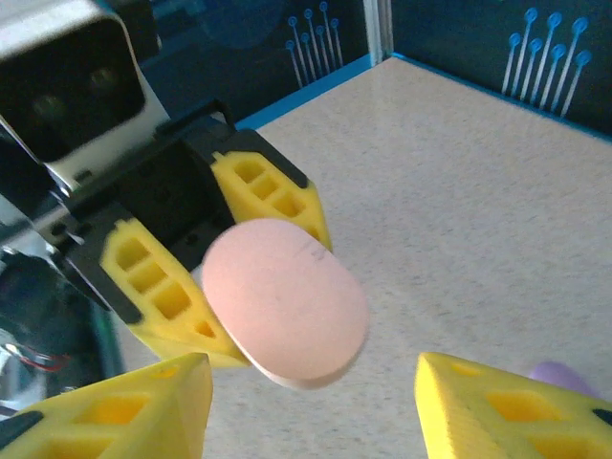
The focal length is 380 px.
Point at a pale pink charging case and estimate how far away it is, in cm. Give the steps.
Pixel: (283, 296)
Opposite edges: (223, 234), (348, 368)
Apparent size = √((348 − 223)² + (368 − 234)²) = 183 px
Physical size ≈ 5.9 cm
Depth = focal length × physical size ÷ apparent size = 380 × 5.9 ÷ 183 = 12.3 cm
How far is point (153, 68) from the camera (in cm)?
65.9
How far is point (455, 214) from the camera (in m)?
0.496
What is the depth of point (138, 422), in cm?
6.1
